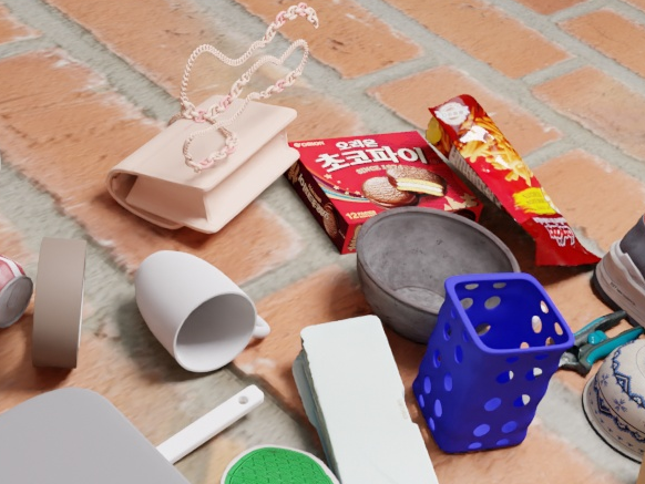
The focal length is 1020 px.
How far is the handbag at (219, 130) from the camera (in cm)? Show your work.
Endpoints: (310, 6), (157, 226)
Actual span: about 23.9 cm
Apparent span = sqrt((310 - 157)^2 + (226 - 6)^2) = 268 px
Depth = focal length * actual span / apparent span = 1020 * 23.9 / 268 = 91.0 cm
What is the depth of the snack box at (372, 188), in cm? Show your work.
Endpoints: (298, 195), (475, 195)
Actual span: about 17.5 cm
Apparent span = 475 - 298 = 177 px
Depth = focal length * actual span / apparent span = 1020 * 17.5 / 177 = 100.8 cm
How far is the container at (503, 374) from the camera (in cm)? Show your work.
Endpoints: (490, 273), (490, 450)
Actual span: about 13.7 cm
Apparent span = 450 - 273 = 177 px
Depth = focal length * actual span / apparent span = 1020 * 13.7 / 177 = 78.9 cm
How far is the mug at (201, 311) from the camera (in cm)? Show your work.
Endpoints: (149, 255), (236, 357)
Actual span: about 10.6 cm
Apparent span = sqrt((236 - 149)^2 + (357 - 255)^2) = 134 px
Depth = focal length * actual span / apparent span = 1020 * 10.6 / 134 = 80.7 cm
